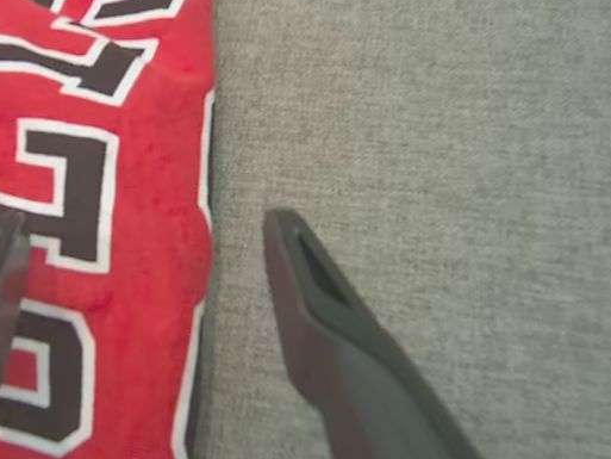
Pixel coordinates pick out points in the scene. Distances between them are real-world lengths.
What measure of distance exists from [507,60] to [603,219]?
0.124 feet

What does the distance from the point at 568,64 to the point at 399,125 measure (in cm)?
3.6

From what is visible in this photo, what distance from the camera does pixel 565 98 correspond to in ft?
0.451

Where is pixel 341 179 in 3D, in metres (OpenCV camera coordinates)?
(0.007, -0.011, 0.132)

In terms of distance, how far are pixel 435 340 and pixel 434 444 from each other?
5.1cm

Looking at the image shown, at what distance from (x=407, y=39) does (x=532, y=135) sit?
0.108 feet

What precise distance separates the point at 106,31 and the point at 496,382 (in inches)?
4.21

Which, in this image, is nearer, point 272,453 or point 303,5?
point 272,453

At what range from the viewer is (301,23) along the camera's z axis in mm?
145

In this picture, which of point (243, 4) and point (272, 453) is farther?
point (243, 4)

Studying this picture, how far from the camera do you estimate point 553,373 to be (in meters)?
0.120

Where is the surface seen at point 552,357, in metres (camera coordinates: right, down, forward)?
(0.041, 0.022, 0.121)

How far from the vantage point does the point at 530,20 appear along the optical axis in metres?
0.144

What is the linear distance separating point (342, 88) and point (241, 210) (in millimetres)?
36

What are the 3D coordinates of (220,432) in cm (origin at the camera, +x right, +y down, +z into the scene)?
(-1.6, 3.9, 11.6)

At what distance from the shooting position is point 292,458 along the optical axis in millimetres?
115

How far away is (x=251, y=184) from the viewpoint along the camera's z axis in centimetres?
13.2

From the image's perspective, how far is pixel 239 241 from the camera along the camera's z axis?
0.420ft

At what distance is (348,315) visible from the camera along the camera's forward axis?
87 mm

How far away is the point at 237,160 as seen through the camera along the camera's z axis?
0.134 metres
